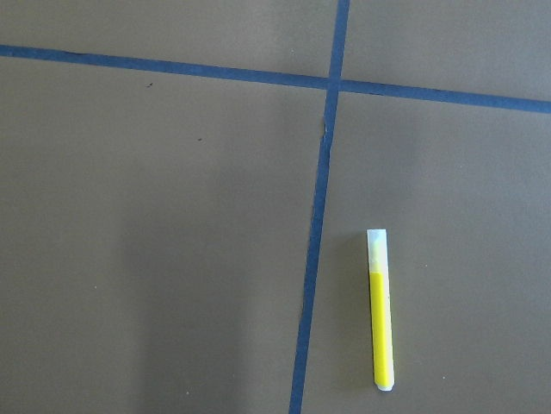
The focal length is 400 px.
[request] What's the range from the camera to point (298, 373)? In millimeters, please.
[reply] About 340 mm.
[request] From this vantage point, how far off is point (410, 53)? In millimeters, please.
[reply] About 342 mm.
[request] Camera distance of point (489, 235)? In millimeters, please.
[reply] About 337 mm.
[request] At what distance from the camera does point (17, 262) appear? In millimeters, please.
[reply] About 350 mm.
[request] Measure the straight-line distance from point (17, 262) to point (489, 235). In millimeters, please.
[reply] About 410 mm.
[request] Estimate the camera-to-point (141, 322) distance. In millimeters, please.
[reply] About 346 mm.
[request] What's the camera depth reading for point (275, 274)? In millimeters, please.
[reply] About 343 mm.
